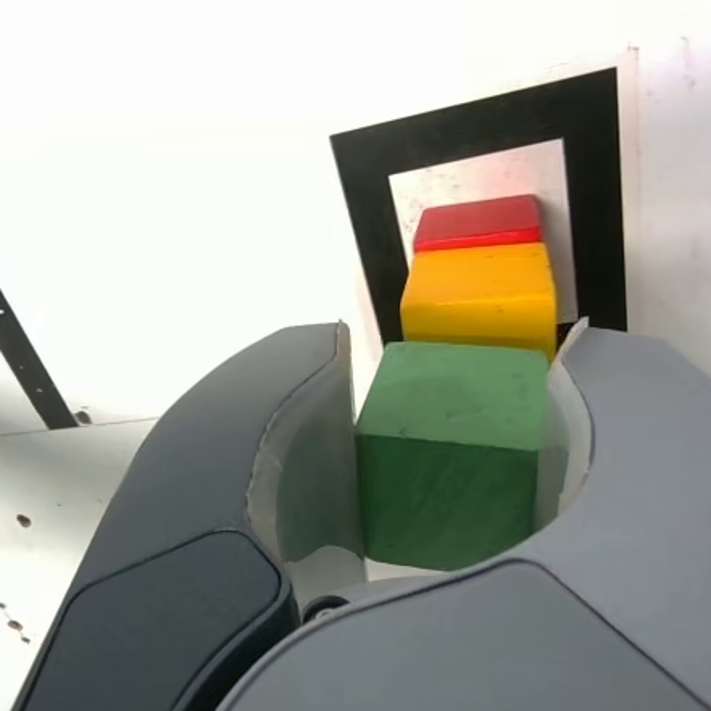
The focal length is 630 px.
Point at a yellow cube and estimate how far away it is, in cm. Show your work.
Pixel: (474, 294)
Edges: (402, 301), (555, 301)
Span in the image = 555 - 402 = 153 px
True span ≈ 4.0 cm
Depth = focal length * true span / span in the image = 630 * 4.0 / 153 = 16.5 cm
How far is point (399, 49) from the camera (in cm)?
20.8
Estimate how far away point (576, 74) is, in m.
0.202
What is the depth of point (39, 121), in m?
0.243
